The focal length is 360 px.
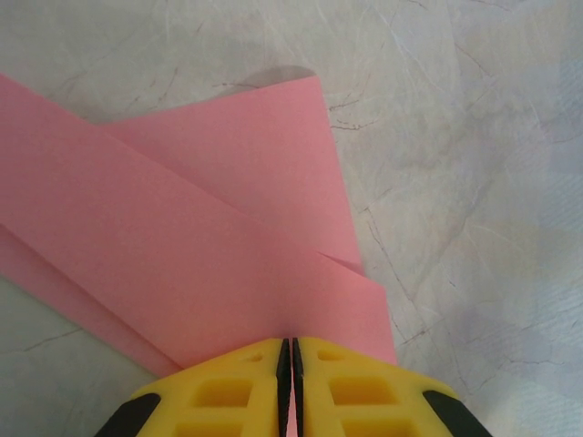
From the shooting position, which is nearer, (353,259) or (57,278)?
(57,278)

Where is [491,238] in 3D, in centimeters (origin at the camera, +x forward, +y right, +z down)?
(15.3, 8.9, 0.8)

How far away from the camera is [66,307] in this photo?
0.209ft

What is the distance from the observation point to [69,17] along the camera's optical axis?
5.9 centimetres

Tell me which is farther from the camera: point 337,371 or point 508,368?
point 508,368

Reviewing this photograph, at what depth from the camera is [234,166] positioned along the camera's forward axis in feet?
0.250

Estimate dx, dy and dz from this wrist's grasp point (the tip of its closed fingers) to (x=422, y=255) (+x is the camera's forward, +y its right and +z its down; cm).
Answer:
(3.3, 4.7, -2.3)

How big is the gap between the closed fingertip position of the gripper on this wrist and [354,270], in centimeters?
2.9

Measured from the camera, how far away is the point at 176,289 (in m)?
0.071

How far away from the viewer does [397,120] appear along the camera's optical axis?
0.357 feet

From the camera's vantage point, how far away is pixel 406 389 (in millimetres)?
63

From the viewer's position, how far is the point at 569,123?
187 millimetres

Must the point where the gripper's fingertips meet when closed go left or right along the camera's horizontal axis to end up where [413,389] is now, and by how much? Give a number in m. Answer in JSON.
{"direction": "right", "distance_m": 0.022}

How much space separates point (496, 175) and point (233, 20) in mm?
125

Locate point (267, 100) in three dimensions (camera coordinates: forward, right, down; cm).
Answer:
(8.0, -0.4, -2.7)

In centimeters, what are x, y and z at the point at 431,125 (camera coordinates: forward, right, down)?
(11.9, 4.8, -3.2)

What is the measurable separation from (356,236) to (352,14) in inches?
2.37

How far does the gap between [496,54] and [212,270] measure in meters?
0.137

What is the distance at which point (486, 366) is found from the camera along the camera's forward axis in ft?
0.548

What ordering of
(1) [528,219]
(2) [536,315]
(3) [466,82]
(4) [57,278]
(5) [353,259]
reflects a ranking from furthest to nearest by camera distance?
(2) [536,315] > (1) [528,219] > (3) [466,82] > (5) [353,259] > (4) [57,278]

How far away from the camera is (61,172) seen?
0.059m

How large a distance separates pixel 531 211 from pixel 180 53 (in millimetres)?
177

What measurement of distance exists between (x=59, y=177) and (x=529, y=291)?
21.2 cm

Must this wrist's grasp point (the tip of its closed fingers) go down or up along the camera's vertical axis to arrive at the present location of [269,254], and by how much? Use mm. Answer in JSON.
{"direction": "up", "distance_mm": 27}

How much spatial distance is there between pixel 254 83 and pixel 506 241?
0.141 m

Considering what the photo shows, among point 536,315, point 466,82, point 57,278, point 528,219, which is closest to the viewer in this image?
point 57,278

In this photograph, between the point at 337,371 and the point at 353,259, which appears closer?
the point at 337,371
